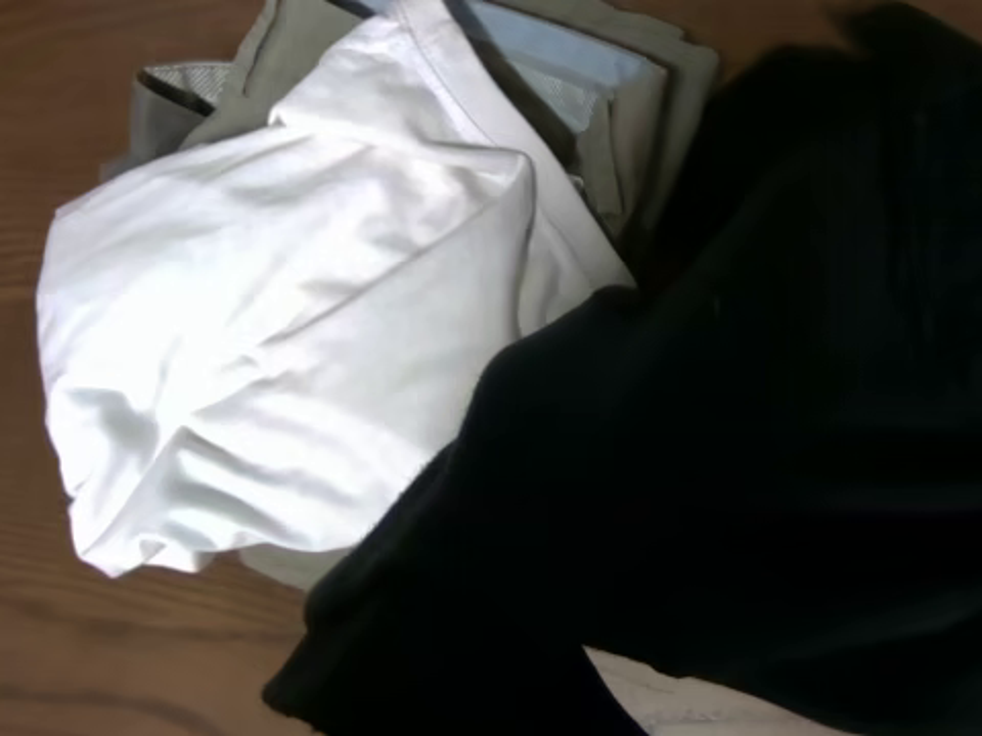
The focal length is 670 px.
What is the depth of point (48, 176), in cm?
44.4
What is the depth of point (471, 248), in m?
0.248
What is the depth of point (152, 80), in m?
0.335
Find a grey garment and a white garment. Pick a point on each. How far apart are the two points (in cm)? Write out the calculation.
Grey garment: at (586, 88), depth ≈ 28.4 cm
White garment: at (299, 277), depth ≈ 27.1 cm
Gap in the image plane ≈ 14.5 cm
Depth gap = 28.4 − 27.1 = 1.3 cm
Total distance = √(gap in the image plane² + depth gap²) = √(14.5² + 1.3²) = 14.6 cm
